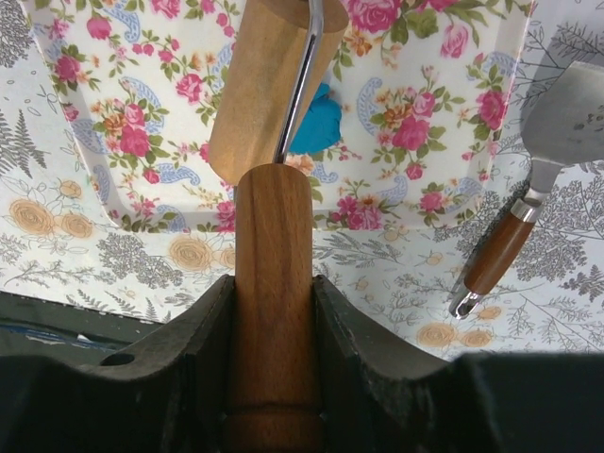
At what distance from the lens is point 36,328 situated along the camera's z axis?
1.471 ft

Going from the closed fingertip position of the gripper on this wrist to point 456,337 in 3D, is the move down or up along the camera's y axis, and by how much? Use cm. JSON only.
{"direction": "down", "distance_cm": 9.4}

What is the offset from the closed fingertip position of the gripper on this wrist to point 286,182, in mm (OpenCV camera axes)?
(5, -35, -4)

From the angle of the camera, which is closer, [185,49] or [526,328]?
[185,49]

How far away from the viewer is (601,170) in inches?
12.18

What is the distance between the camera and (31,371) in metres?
0.031

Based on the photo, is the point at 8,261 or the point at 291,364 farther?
the point at 8,261

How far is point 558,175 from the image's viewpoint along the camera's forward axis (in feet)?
1.008

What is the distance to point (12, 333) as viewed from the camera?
17.78 inches

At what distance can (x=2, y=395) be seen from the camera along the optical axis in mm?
30

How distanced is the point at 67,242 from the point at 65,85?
0.161 meters

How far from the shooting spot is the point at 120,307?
0.422 m

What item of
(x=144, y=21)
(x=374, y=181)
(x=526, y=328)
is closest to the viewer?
(x=144, y=21)

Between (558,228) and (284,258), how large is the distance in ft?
0.989

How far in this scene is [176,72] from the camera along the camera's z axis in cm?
27.0

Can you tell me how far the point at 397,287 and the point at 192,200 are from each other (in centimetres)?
20.4

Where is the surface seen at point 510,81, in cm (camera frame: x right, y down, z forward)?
(12.9, -9.0, 26.1)

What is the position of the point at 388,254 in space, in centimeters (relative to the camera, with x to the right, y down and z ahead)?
(7.5, 2.5, 36.4)

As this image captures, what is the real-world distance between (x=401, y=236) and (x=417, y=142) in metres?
0.087

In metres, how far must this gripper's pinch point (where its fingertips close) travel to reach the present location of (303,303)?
0.029

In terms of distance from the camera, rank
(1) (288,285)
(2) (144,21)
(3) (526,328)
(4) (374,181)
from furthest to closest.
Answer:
(3) (526,328), (4) (374,181), (2) (144,21), (1) (288,285)

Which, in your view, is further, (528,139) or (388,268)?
(388,268)

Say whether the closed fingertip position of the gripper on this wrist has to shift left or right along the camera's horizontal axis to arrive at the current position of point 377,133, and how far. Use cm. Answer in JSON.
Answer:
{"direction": "right", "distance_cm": 6.4}

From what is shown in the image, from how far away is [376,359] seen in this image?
72 millimetres

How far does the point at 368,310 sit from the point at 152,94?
277mm

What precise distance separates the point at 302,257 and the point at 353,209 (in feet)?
0.675

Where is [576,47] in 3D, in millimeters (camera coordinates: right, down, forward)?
(167, -109, 260)
